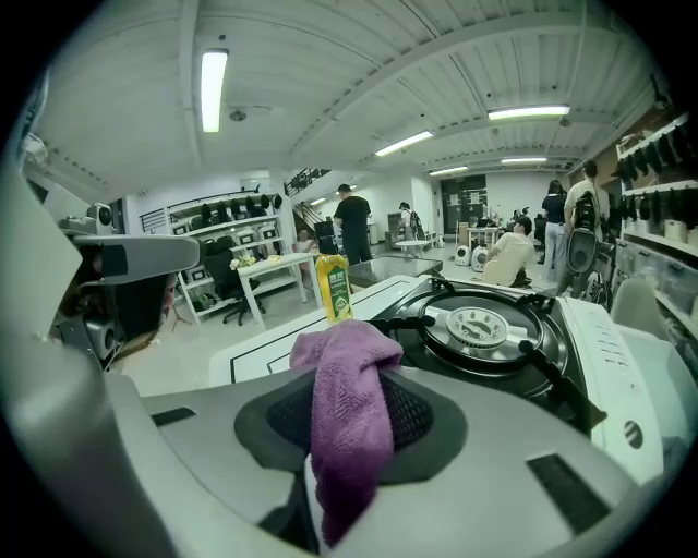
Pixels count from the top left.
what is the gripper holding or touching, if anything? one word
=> cloth
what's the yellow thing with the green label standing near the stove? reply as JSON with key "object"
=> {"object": "bottle"}
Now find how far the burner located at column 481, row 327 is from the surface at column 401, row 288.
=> 0.34 m
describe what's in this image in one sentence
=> A fisheye wrist view of a purple cloth in front of a gas stove and a yellow bottle with a green label, with people, shelves and a white table in a large workshop-like room behind.
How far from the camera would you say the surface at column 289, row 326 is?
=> 0.37 m
